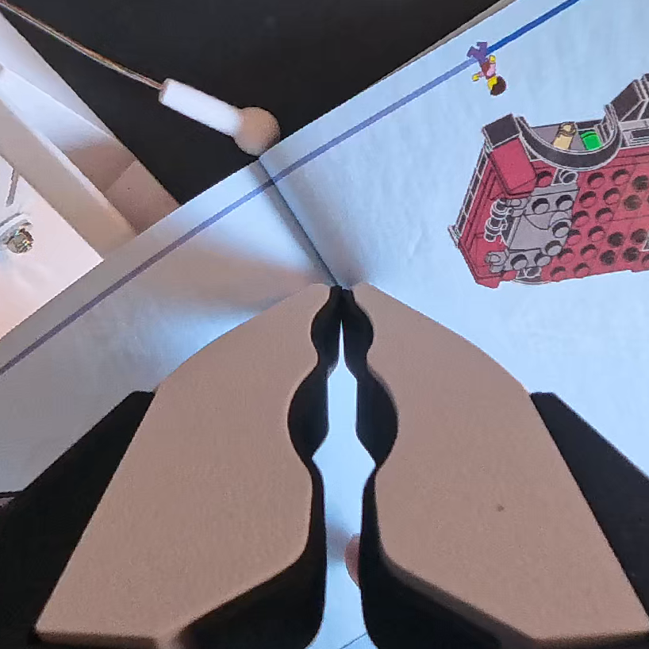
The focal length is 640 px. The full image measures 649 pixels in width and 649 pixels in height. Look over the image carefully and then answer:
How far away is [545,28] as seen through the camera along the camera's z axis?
125 mm

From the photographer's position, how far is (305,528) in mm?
74

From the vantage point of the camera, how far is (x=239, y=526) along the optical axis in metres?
0.07

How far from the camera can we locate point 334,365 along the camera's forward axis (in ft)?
0.42

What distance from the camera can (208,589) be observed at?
0.07 m

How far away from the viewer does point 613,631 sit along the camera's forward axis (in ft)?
0.20

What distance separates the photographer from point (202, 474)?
3.24 inches

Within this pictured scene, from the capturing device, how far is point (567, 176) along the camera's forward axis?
0.436ft

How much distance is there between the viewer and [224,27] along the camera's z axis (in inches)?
5.34
